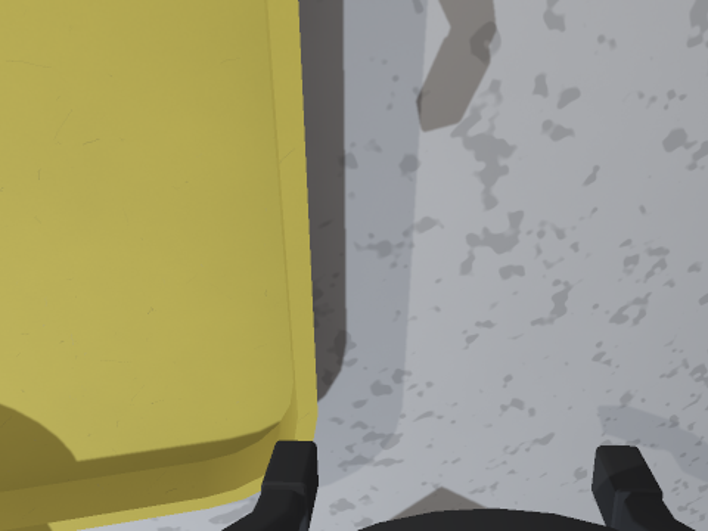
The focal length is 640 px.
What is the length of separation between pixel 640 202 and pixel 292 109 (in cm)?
12.8

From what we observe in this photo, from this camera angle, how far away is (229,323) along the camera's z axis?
0.687ft

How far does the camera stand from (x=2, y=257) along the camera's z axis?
18.2 centimetres

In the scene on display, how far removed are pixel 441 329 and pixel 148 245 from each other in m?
0.105

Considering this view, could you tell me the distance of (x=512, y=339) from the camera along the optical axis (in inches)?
9.50

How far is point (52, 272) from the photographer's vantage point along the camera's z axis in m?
0.188

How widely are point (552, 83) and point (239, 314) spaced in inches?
4.68

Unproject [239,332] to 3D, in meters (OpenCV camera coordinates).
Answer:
(-0.037, 0.022, 0.212)

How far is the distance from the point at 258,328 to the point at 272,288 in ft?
0.054

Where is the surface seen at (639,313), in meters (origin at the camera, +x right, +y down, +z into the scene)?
(0.111, 0.019, 0.245)

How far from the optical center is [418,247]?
0.685 feet

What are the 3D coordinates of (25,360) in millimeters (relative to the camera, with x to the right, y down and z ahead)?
(-101, 29, 204)

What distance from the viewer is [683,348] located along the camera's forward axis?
26.2cm

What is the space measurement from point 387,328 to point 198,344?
0.064m

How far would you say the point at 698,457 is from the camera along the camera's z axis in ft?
1.026

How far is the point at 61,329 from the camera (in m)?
0.199

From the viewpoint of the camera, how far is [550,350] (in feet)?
0.815
